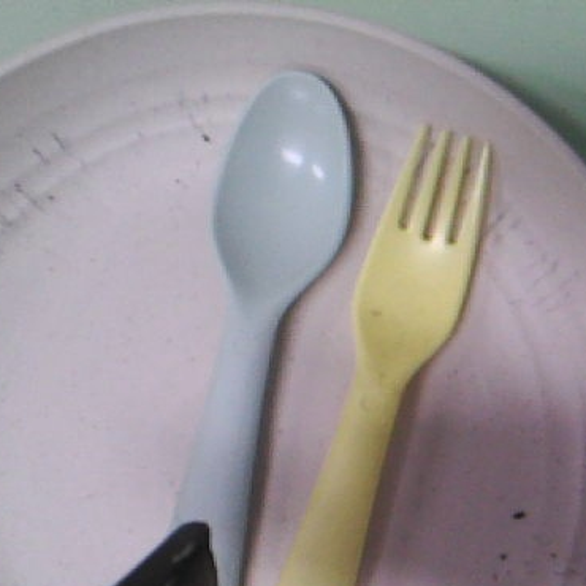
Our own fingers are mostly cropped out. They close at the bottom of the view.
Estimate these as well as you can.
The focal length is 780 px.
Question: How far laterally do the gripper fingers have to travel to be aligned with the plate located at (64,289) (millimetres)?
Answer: Best guess: 86 millimetres to the left.

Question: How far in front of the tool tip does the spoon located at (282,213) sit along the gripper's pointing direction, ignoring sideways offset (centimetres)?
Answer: Approximately 8.3 centimetres.

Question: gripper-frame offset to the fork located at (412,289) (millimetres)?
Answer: Shift 1 millimetre to the left, 23 millimetres up and 78 millimetres forward.

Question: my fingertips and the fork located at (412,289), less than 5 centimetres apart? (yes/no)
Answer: no

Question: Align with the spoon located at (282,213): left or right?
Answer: Should be left.

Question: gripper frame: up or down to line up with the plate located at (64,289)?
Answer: It's up.

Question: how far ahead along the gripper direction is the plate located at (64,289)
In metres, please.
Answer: 0.086 metres along the approach axis.

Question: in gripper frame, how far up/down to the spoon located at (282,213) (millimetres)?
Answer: You'd move 40 millimetres up.

